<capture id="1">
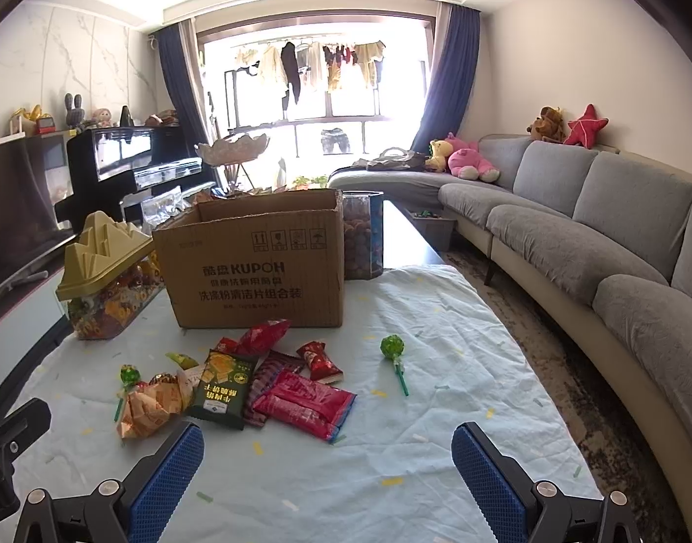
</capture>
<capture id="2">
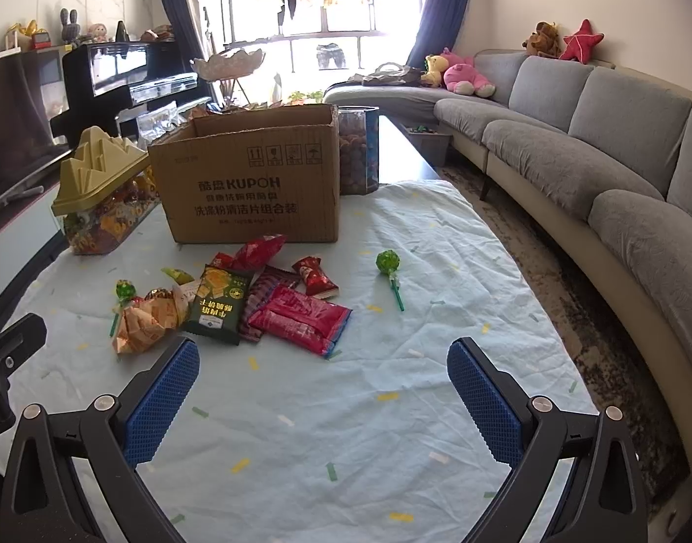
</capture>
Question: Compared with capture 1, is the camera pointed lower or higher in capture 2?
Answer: lower

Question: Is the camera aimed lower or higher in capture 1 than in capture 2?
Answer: higher

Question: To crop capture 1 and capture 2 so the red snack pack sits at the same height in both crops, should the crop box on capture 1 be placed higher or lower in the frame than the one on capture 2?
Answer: lower

